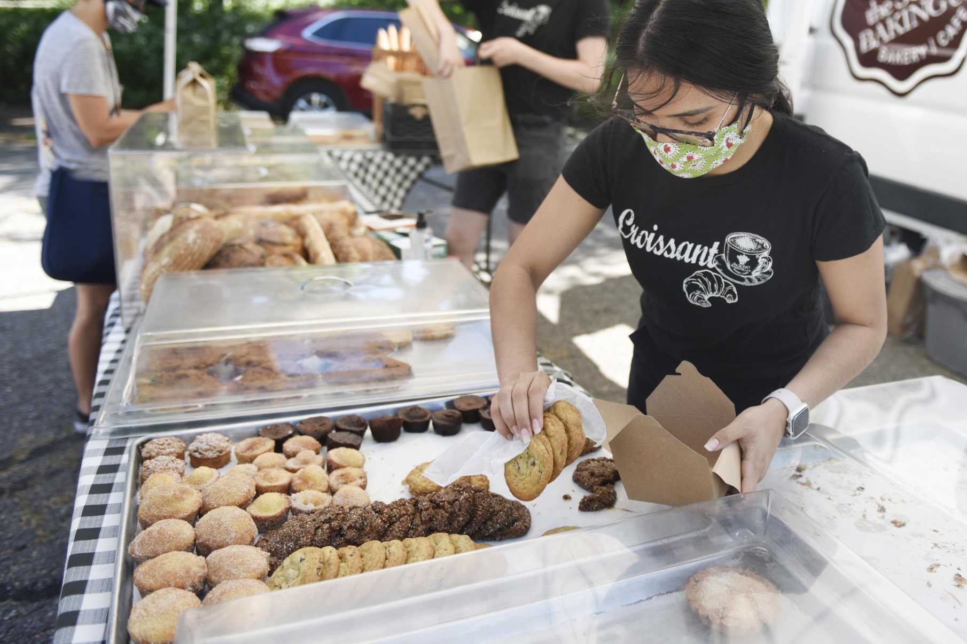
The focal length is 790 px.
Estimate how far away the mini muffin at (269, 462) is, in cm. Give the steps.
Opposite edges: (252, 462), (287, 459)
Physical span ≈ 6.9 cm
Span in the image = sqrt((287 - 252)^2 + (462 - 459)^2) = 35 px
Distance from the camera = focal length * physical span / span in the image = 790 * 6.9 / 35 = 155.7 cm
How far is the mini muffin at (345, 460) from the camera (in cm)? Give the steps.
Opposite edges: (326, 460), (364, 457)
Physical span ≈ 7.8 cm
Span in the image = sqrt((364 - 326)^2 + (460 - 457)^2) = 38 px
Distance from the camera = focal length * physical span / span in the image = 790 * 7.8 / 38 = 162.2 cm
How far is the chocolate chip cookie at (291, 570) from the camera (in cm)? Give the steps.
Opposite edges: (269, 578), (322, 565)
Physical span ≈ 8.3 cm
Span in the image = sqrt((322 - 269)^2 + (578 - 565)^2) = 55 px
Distance from the camera = focal length * physical span / span in the image = 790 * 8.3 / 55 = 119.2 cm
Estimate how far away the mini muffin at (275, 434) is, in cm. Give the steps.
Opposite edges: (274, 446), (294, 427)
Physical span ≈ 5.9 cm
Span in the image = sqrt((294 - 274)^2 + (446 - 427)^2) = 28 px
Distance from the camera = focal length * physical span / span in the image = 790 * 5.9 / 28 = 166.5 cm
